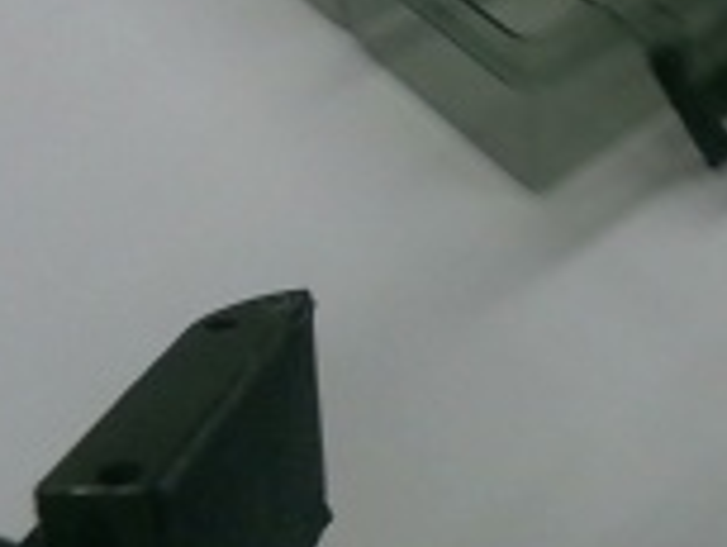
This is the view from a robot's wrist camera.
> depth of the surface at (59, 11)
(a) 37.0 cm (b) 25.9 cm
b
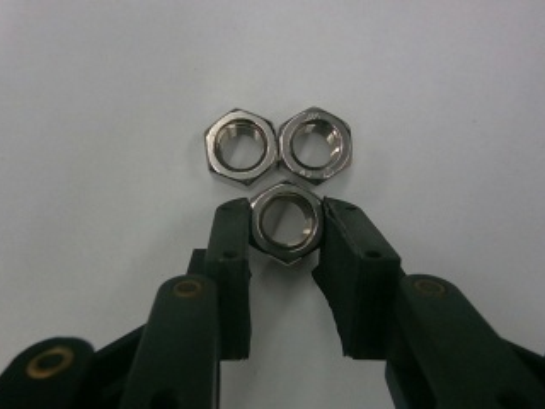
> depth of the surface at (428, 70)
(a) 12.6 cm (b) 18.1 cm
a
